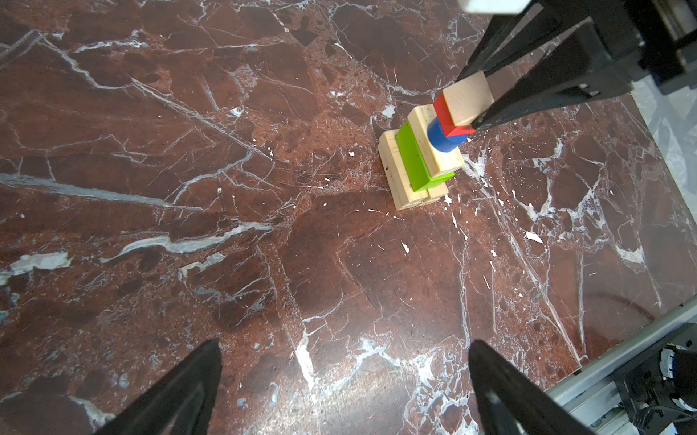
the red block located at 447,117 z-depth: 19 cm
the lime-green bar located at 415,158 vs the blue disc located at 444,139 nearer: the blue disc
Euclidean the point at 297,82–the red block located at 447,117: 17 cm
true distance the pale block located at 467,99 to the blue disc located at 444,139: 3 cm
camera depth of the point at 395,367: 23 cm
